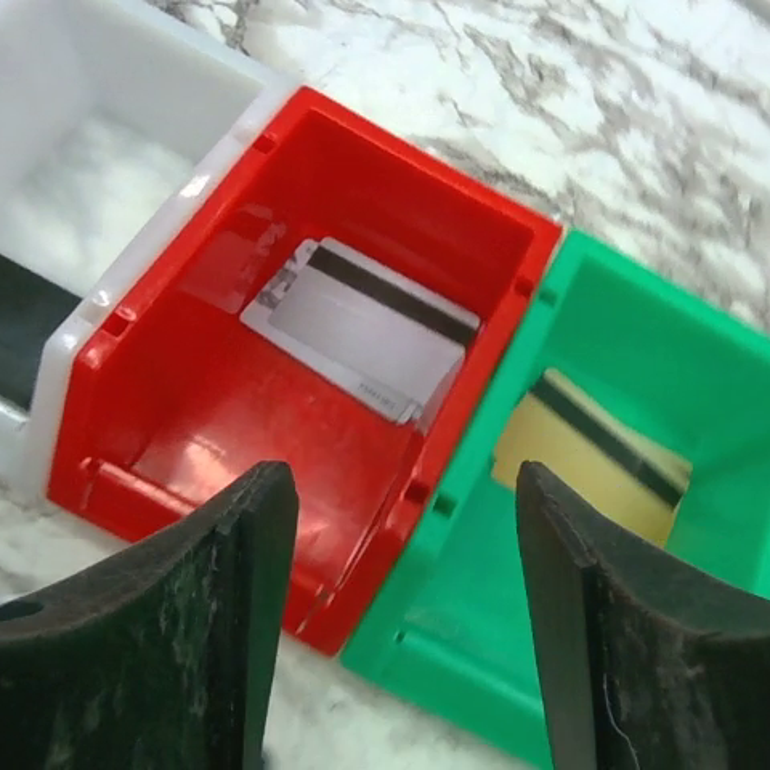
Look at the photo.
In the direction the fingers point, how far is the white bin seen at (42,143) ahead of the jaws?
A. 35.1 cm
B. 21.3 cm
B
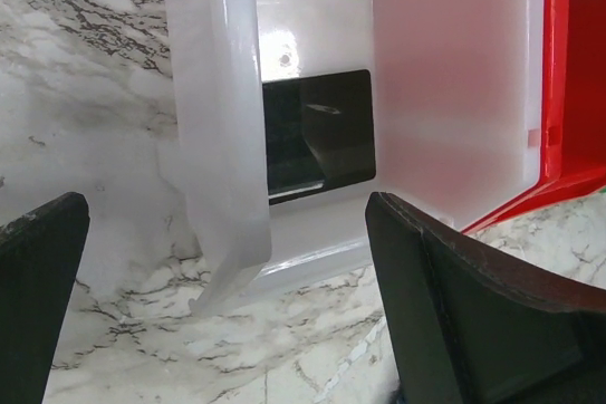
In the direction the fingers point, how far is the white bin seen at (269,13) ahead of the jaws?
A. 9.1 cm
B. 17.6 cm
A
